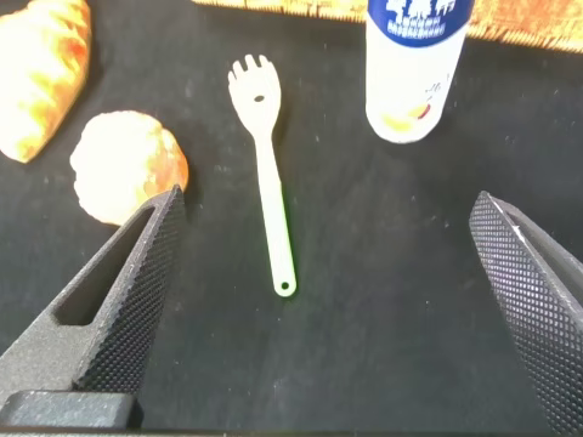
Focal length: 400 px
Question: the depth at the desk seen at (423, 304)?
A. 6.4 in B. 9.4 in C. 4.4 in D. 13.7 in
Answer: B.

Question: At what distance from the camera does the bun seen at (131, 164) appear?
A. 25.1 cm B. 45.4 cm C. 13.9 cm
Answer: A.

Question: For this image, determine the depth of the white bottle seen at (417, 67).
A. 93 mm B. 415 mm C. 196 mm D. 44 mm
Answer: C.

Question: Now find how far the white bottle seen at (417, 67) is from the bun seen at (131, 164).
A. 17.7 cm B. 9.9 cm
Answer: A.

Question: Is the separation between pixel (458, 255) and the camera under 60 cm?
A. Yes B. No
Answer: A.

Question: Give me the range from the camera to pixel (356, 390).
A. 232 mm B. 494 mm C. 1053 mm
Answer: A.

